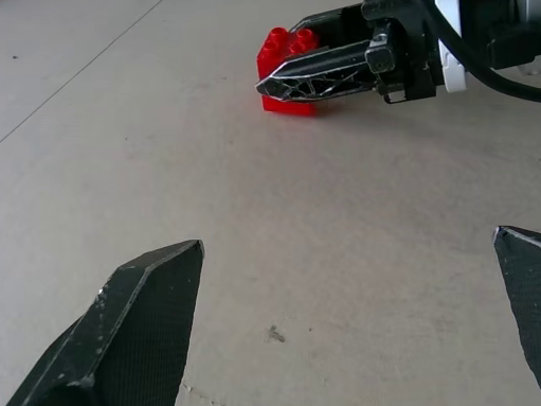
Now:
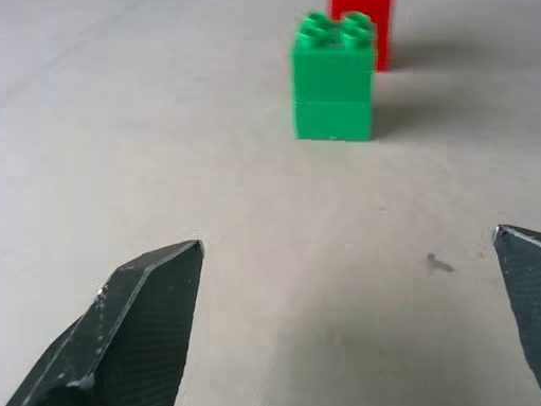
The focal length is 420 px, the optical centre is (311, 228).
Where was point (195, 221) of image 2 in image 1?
hidden
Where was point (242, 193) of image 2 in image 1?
hidden
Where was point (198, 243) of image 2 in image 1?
on the gripper
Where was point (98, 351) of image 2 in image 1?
on the gripper
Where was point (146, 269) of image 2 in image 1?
on the gripper
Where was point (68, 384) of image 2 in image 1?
on the gripper
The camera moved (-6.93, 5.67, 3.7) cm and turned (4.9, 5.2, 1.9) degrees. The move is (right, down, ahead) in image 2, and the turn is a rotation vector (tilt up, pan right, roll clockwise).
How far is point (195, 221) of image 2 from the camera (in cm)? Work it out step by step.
In image 1: hidden, so can't triangulate
Estimated depth: about 14.5 cm
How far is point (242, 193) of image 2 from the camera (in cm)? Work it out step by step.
In image 1: hidden, so can't triangulate
Estimated depth: about 15.5 cm
